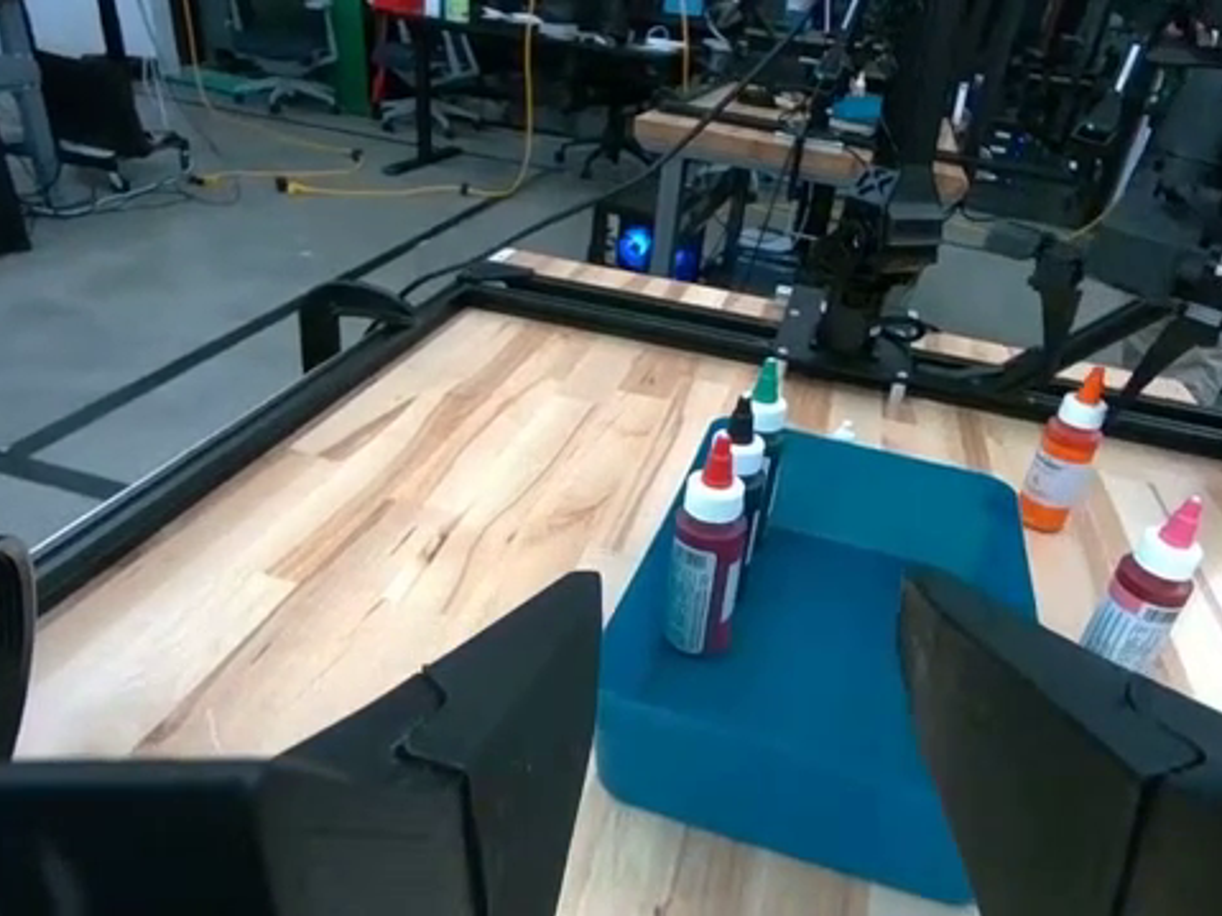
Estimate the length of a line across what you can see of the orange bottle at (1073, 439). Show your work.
True span ≈ 11.7 cm
Opposite edges: (1036, 530), (1101, 372)
Span in pixels = √((1101 − 1036)² + (530 − 372)²) = 171 px
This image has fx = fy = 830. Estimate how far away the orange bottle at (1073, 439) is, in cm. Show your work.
Depth = focal length × true span / span in pixels = 830 × 11.7 / 171 = 56.8 cm
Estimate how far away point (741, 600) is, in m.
0.477
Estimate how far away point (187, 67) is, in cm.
467.1
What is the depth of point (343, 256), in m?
3.177
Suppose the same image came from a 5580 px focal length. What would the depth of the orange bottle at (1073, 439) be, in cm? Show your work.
Depth = focal length × true span / span in pixels = 5580 × 11.7 / 171 = 381.8 cm
